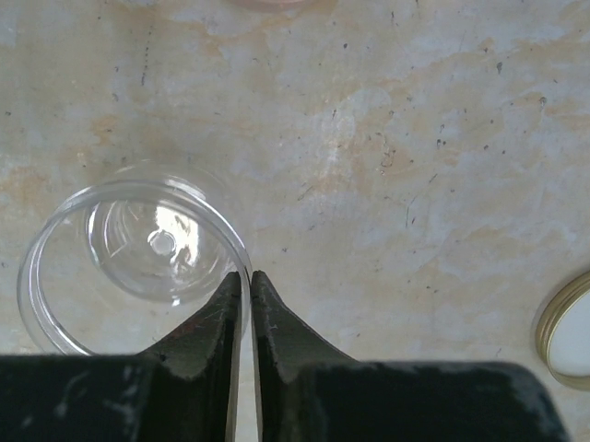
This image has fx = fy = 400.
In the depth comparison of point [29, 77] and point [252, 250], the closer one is point [29, 77].
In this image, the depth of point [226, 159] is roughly 18.7 centimeters.
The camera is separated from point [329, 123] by 18.9 centimeters.
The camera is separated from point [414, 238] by 21.9 centimeters.
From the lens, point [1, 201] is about 17.6 centimeters away.
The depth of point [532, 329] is 25.5 centimeters.
